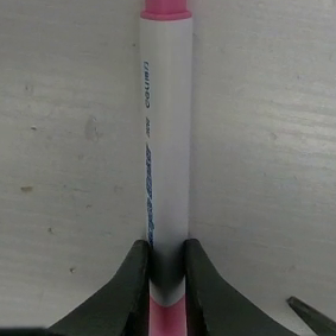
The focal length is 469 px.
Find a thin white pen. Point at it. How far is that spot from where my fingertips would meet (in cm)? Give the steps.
Where the fingertips would meet: at (168, 243), depth: about 14.9 cm
Thin white pen: at (166, 157), depth: about 13.1 cm
Forward = object depth - fingertip depth = 13.1 - 14.9 = -1.8 cm
Right of the fingertips: about 0.0 cm
Down from the fingertips: about -2.6 cm
Total distance = sqrt(forward^2 + right^2 + down^2) = sqrt((-1.8)^2 + 0.0^2 + (-2.6)^2) = 3.2 cm
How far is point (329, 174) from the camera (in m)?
0.139
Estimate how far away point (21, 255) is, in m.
0.154
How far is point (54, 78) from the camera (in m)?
0.129
